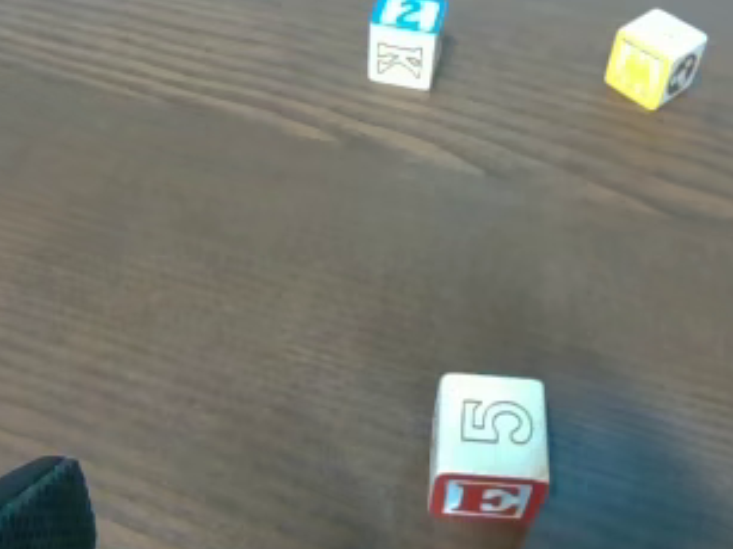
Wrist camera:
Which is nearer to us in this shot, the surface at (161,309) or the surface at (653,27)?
The surface at (161,309)
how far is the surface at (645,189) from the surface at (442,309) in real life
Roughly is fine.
108 millimetres
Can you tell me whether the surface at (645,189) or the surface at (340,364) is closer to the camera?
The surface at (340,364)
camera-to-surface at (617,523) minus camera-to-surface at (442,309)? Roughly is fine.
-47 millimetres
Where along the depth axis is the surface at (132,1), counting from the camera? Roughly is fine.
382 millimetres
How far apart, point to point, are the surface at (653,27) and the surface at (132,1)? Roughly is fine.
249 millimetres
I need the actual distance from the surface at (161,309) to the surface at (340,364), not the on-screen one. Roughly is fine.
64 millimetres
